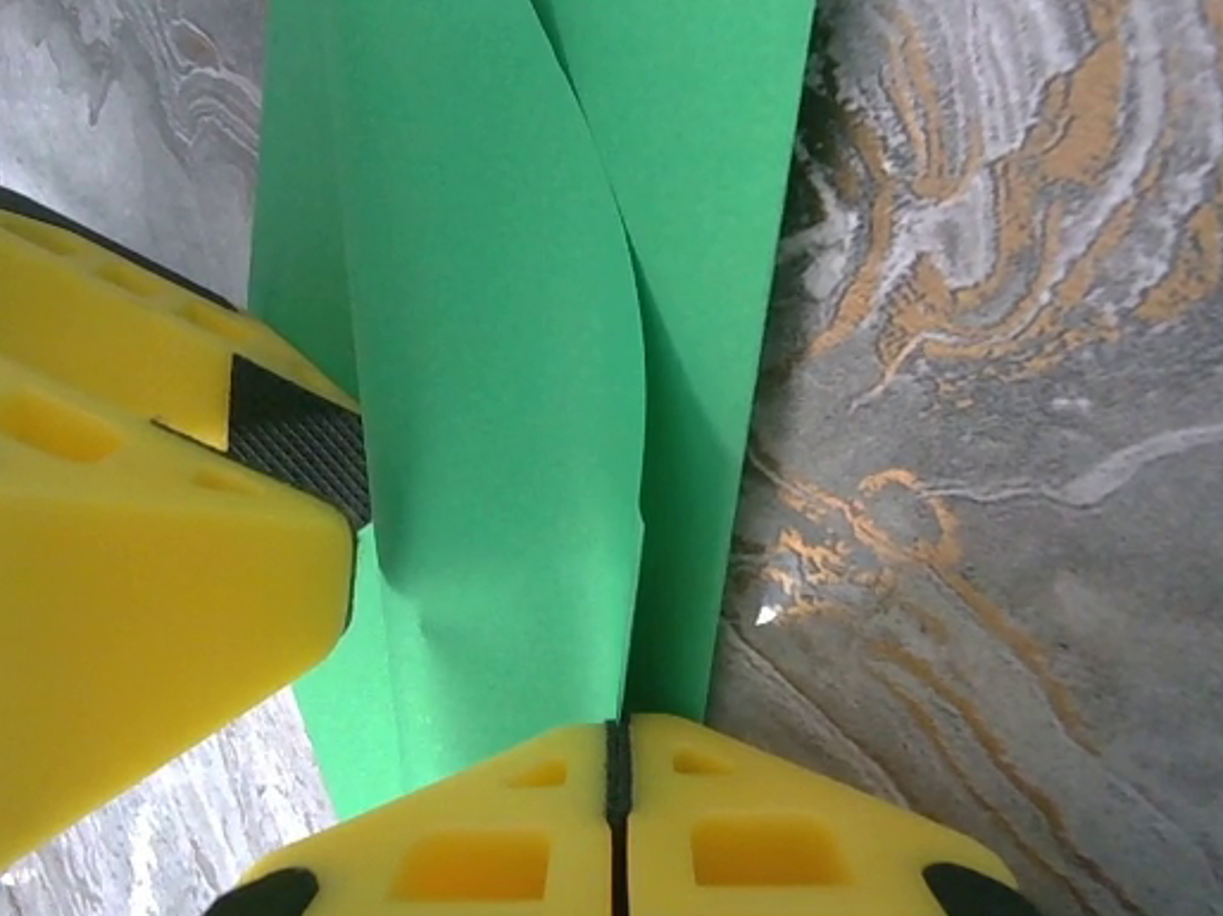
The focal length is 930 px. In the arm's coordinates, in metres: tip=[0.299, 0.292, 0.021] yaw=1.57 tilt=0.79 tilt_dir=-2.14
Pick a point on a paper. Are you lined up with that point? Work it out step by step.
Paper: at (455, 174)
Where the gripper would land if lowered straight down: (663, 744)
Error right in the image ~ -0.019 m
Error up in the image ~ 0.061 m
Image right, in the arm's axes = (cos(yaw), sin(yaw)) = (cos(1.57), sin(1.57)) = (0.001, 1.000)
Image up, in the arm's axes = (-sin(yaw), cos(yaw)) = (-1.000, 0.001)
Move = error right * image right + error up * image up = -0.019 * (0.001, 1.000) + 0.061 * (-1.000, 0.001) = (-0.061, -0.019) m
New position = tip + move = (0.299, 0.292) + (-0.061, -0.019) = (0.238, 0.273) m
Distance to move = sqrt((-0.061)**2 + (-0.019)**2) = 0.064 m
Lined up (within 0.02 m)? 0.064 >= 0.02, so no
